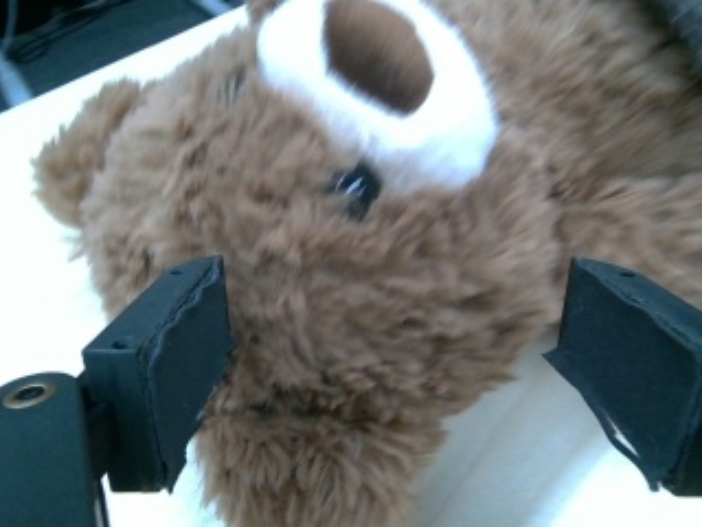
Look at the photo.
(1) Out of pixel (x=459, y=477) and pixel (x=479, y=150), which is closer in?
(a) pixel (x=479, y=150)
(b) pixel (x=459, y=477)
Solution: a
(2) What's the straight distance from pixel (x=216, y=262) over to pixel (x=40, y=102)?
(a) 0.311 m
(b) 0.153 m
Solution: a
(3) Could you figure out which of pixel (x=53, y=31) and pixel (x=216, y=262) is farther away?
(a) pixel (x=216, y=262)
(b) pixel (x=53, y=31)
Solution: b
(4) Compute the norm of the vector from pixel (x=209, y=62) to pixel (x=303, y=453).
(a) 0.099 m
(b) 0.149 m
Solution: a
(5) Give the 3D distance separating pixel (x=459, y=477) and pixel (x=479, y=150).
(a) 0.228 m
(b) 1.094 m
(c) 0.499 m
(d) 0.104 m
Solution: d
